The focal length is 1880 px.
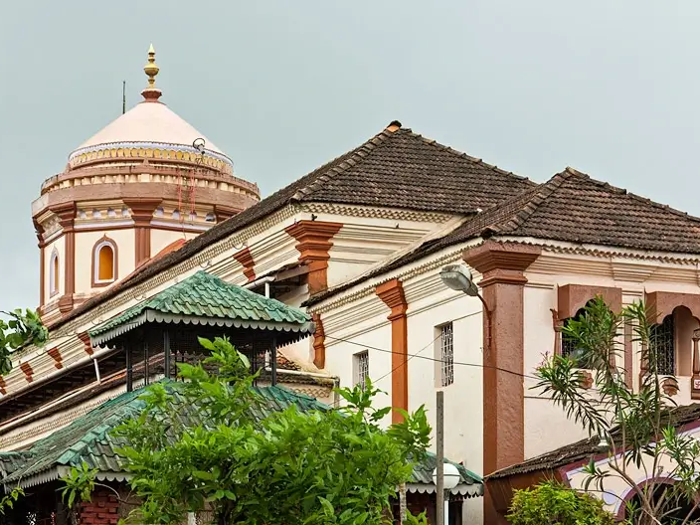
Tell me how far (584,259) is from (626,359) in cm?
168

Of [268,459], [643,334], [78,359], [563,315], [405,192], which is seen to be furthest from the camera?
[78,359]

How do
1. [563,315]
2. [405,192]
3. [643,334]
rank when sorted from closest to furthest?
[643,334] → [563,315] → [405,192]

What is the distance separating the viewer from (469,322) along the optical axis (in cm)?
2767

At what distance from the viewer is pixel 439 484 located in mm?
19845

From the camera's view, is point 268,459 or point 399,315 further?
point 399,315

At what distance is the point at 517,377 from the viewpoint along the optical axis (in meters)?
26.8

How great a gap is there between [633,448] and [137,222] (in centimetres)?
3011

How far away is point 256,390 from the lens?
2256 cm

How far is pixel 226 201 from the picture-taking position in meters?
50.3

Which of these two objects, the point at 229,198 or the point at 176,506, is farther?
the point at 229,198

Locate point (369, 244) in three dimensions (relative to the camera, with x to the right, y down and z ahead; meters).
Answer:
(0.34, -0.32, 32.72)

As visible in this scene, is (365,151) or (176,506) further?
(365,151)

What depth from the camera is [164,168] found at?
4963 centimetres

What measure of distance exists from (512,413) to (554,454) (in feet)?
3.11

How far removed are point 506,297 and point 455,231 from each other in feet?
10.9

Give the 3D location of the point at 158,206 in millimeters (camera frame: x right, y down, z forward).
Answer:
(-4994, -1466, 49260)

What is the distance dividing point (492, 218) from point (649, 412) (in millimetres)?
9439

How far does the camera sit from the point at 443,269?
83.8 ft

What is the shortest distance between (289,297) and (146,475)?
1611 cm

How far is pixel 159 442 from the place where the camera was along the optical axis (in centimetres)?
1807

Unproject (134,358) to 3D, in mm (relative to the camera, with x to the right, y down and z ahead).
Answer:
(-2910, 1297, 25529)

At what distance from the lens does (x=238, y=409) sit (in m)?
17.6
